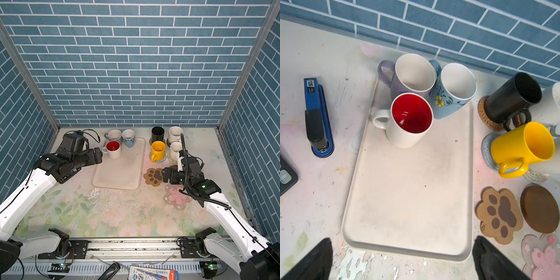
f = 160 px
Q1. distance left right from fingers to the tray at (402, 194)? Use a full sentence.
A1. Laterally, the tray at (402, 194) lies away from the gripper tips by 0.4 centimeters right.

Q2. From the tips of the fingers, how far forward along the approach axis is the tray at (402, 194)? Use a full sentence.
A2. Projected onto the approach axis, the distance from the fingertips to the tray at (402, 194) comes to 20.3 centimeters.

